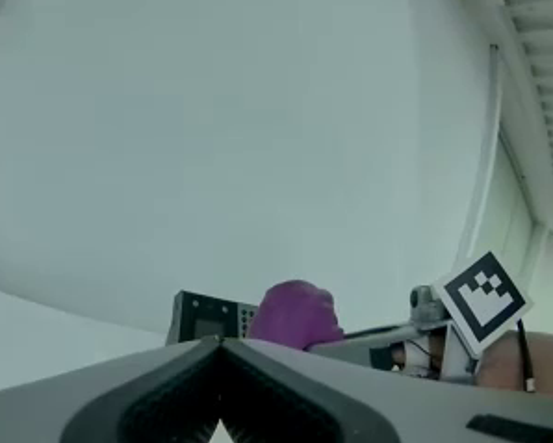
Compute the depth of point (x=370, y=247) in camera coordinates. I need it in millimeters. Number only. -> 909
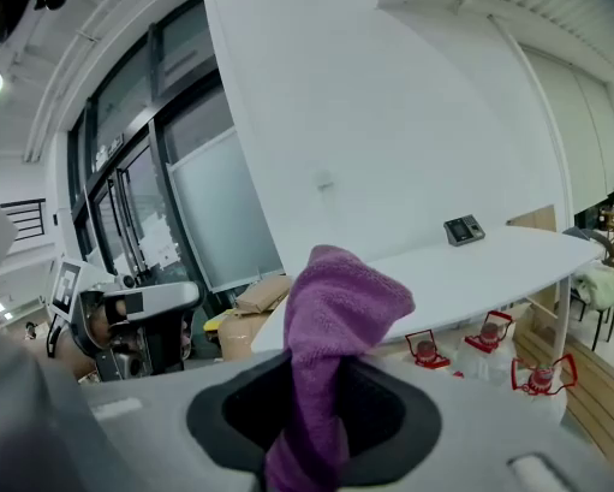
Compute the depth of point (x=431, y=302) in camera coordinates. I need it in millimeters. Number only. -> 415
